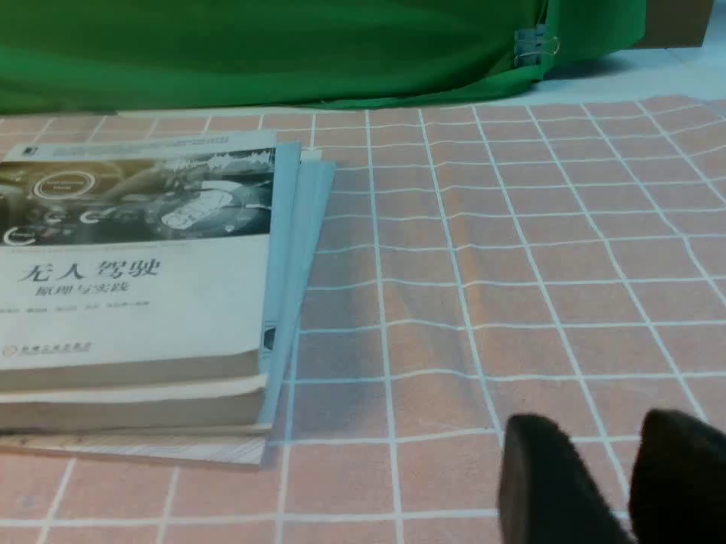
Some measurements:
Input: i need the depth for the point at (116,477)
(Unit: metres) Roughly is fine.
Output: Somewhere near 0.29m.
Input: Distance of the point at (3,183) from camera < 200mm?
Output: nope
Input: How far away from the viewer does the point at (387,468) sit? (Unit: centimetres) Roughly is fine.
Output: Estimated at 29cm.
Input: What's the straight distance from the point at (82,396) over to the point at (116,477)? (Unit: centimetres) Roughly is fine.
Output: Looks like 4cm.
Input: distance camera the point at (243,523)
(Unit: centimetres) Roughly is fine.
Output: Approximately 27cm.
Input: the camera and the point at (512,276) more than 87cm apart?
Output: nope
